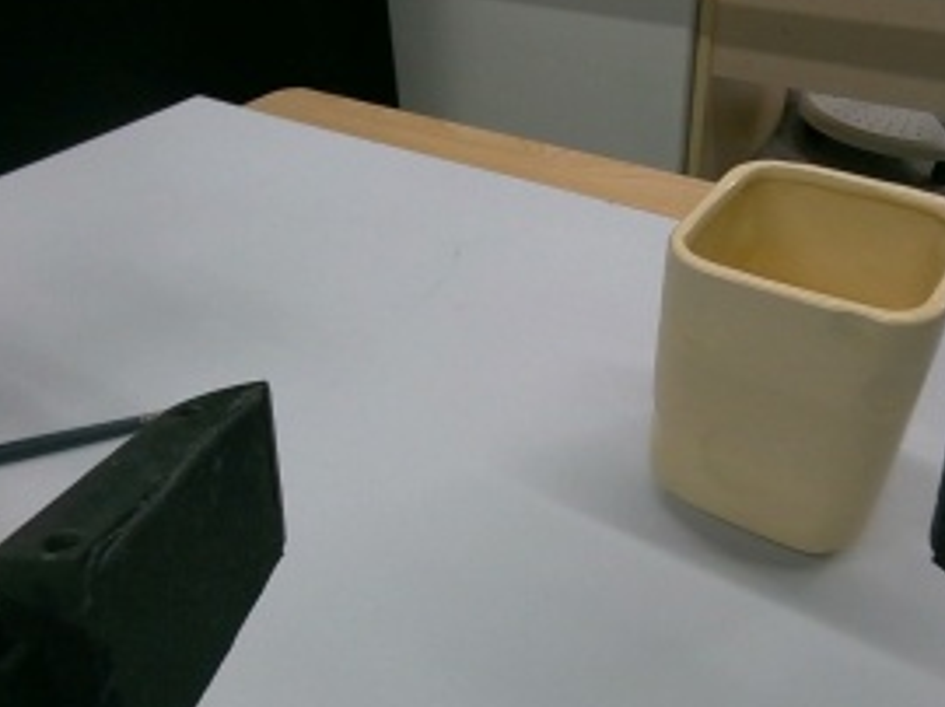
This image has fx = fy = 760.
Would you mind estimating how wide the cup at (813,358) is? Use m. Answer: 0.077
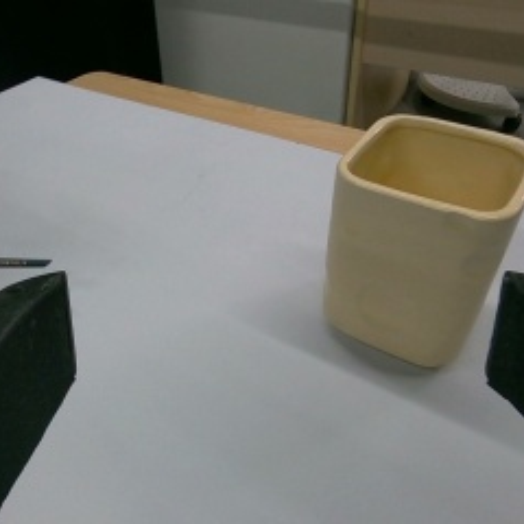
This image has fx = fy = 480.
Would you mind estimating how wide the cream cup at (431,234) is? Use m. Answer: 0.079
